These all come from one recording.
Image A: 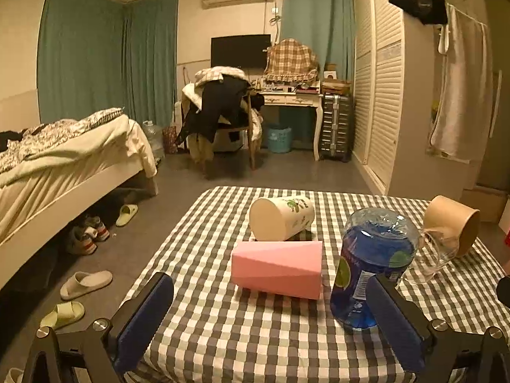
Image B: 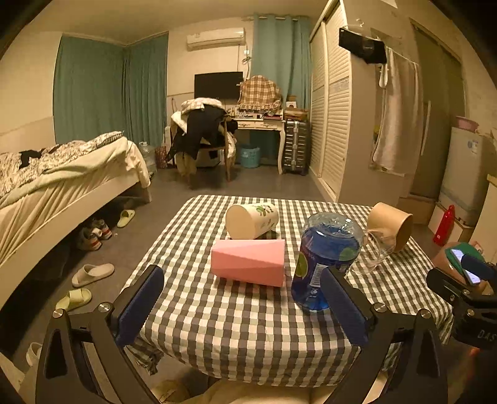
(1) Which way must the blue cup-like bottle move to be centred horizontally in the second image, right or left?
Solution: left
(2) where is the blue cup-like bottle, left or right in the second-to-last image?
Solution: right
